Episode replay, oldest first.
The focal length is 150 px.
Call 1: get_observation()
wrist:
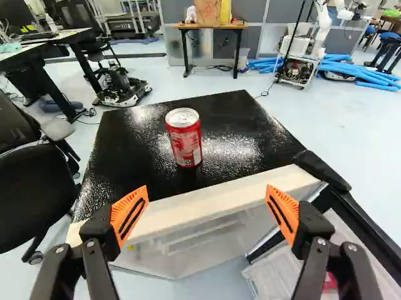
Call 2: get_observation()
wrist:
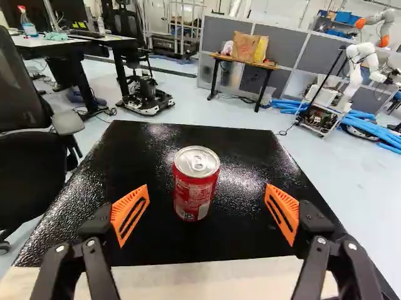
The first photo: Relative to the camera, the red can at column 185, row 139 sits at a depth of 24 cm.
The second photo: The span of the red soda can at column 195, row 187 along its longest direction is 11 cm.
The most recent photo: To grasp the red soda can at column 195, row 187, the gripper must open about 5 cm.
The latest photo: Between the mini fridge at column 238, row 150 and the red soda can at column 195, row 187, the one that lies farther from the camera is the mini fridge.
